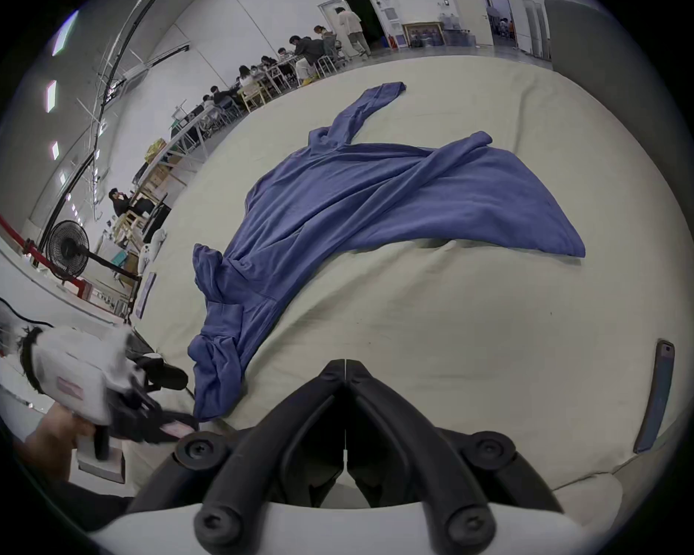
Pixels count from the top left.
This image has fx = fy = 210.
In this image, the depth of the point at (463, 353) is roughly 16.6 cm.
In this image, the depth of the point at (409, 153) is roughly 28.8 cm.
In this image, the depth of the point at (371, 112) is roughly 40.4 cm.
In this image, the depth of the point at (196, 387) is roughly 22.3 cm.
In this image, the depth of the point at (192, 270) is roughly 40.6 cm.
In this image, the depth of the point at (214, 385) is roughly 23.0 cm.
